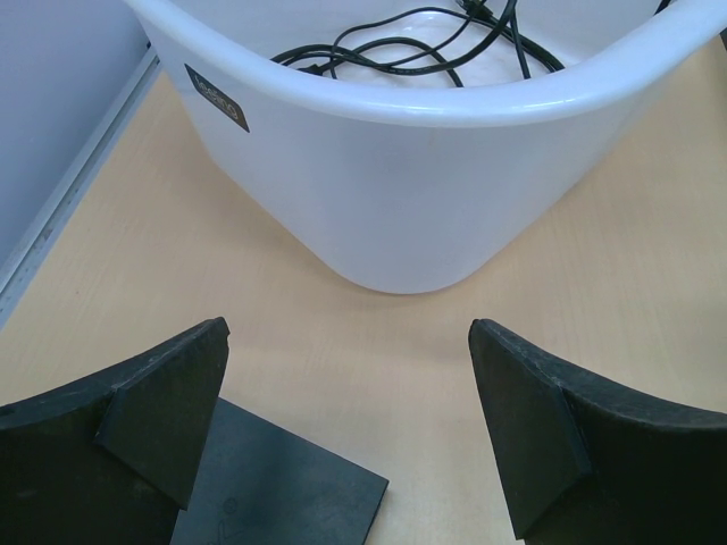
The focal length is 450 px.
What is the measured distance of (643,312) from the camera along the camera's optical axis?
9.66 inches

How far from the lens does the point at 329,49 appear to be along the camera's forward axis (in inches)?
13.96

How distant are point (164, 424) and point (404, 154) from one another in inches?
4.02

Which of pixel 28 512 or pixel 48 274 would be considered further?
pixel 48 274

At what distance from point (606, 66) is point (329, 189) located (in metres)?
0.098

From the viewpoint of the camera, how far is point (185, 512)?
0.171m

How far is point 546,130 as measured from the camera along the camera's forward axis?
140 mm

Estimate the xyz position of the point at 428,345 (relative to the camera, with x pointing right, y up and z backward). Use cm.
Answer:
(3.3, -3.5, -23.6)

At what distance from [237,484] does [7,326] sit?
0.172 metres

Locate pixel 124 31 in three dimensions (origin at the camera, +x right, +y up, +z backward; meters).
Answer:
(-0.232, 0.237, -0.420)

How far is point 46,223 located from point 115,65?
0.612ft

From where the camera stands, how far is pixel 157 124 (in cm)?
33.3

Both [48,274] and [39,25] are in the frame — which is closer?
[48,274]

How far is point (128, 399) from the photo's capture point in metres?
0.089

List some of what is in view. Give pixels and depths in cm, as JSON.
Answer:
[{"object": "flat black box", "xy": [272, 488], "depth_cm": 17.5}]

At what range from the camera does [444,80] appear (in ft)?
1.177

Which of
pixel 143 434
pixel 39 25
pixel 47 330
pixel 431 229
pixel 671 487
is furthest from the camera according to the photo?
pixel 39 25

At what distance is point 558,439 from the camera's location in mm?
85
